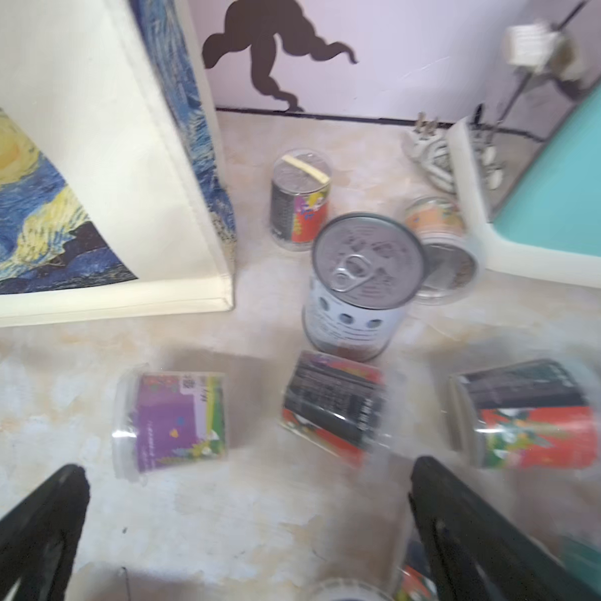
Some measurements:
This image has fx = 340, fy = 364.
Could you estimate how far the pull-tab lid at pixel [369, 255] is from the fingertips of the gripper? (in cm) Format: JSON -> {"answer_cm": 17}
